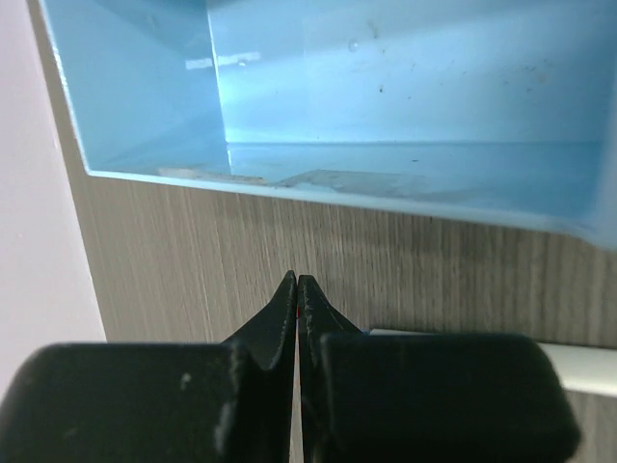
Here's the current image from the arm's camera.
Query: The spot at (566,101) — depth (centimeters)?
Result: Estimated at 9.8 cm.
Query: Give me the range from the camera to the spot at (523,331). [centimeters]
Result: The spot at (523,331) sits about 12.3 cm away.
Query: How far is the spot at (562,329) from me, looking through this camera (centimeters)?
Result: It's about 11.5 cm away.
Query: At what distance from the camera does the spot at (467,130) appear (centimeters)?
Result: Maybe 11.6 cm.
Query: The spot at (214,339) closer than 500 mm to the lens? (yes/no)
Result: Yes
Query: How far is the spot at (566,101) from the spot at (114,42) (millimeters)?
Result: Just about 157 mm.
